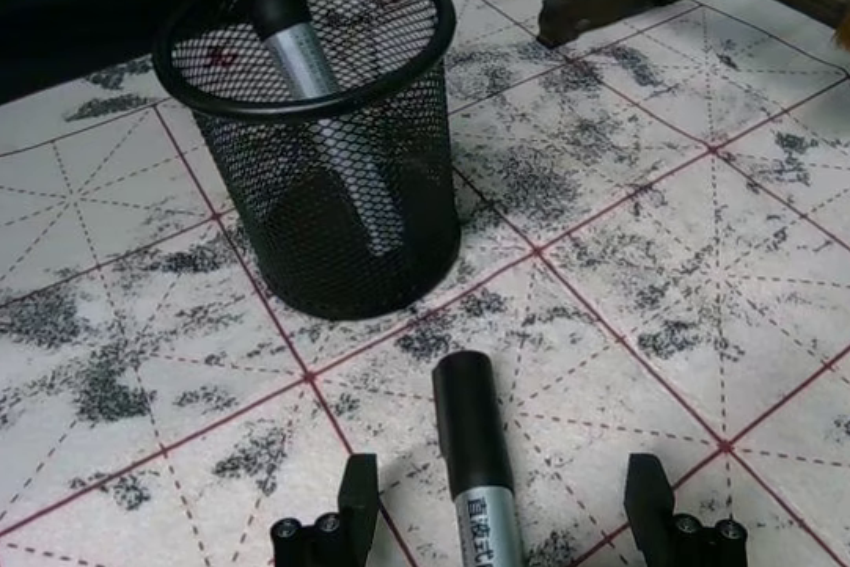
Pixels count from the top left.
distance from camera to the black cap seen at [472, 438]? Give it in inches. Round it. 7in
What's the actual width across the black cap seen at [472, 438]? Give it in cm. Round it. 2cm
